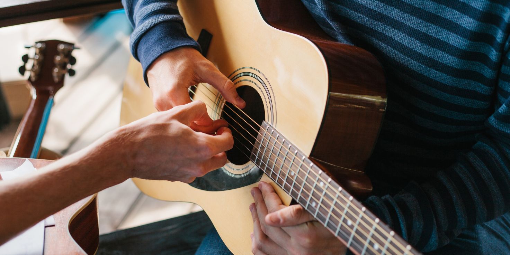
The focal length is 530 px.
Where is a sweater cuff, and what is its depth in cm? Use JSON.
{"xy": [161, 43], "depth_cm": 77.8}
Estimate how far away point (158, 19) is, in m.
0.79
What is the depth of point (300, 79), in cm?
65.3
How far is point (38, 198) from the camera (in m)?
0.56
